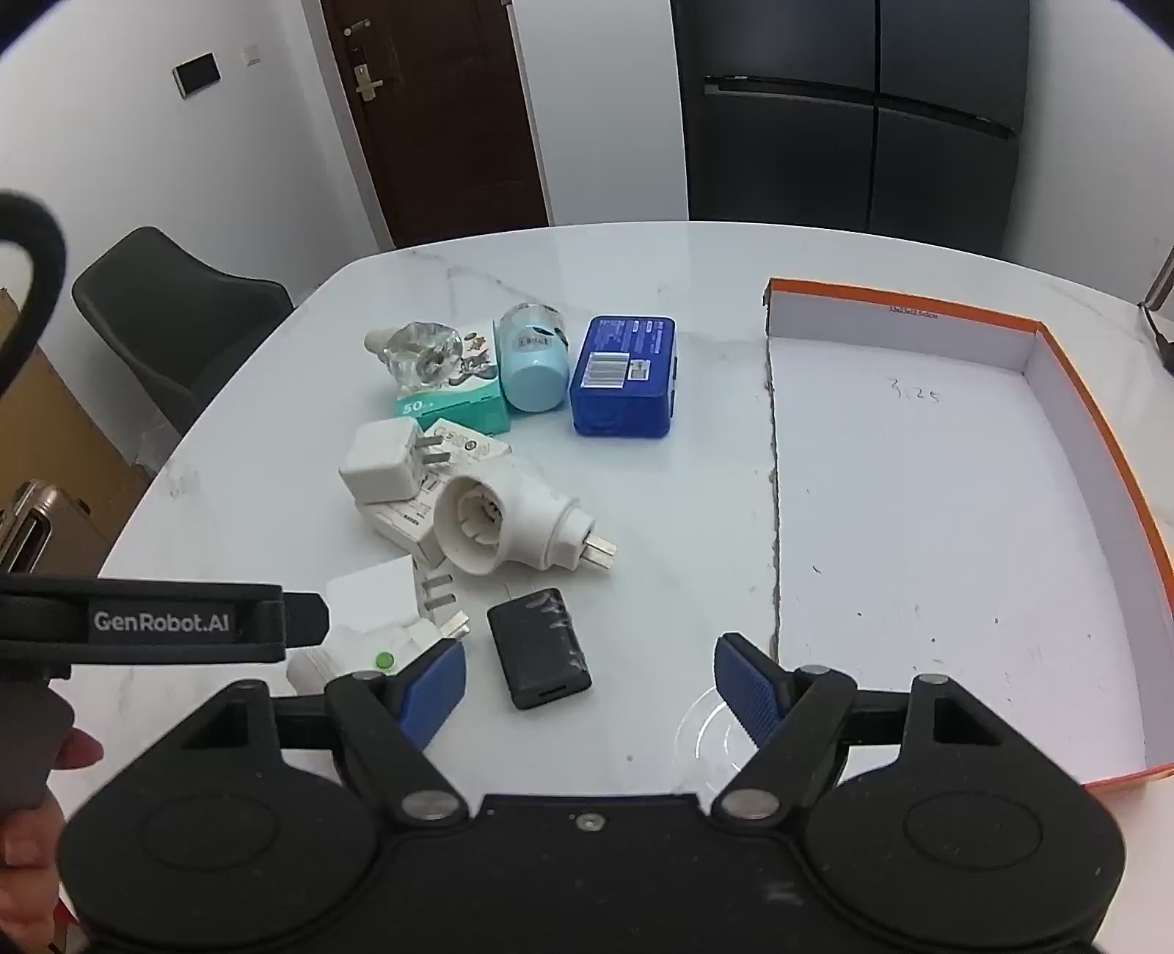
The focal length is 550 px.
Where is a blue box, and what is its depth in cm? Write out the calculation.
Location: (625, 372)
Endpoints: (573, 375), (676, 377)
Size in pixels = √((676 − 573)² + (377 − 375)²) = 103 px
Real size ≈ 6.1 cm
Distance from the camera = focal length × real size / size in pixels = 550 × 6.1 / 103 = 32.6 cm
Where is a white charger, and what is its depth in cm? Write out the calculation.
Location: (495, 511)
Endpoints: (434, 518), (584, 511)
Size in pixels = √((584 − 434)² + (518 − 511)²) = 150 px
Real size ≈ 7.2 cm
Distance from the camera = focal length × real size / size in pixels = 550 × 7.2 / 150 = 26.4 cm
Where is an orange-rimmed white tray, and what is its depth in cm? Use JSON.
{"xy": [968, 525], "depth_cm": 25.3}
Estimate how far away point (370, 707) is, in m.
0.08
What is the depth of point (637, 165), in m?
1.10
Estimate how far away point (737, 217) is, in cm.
117.6
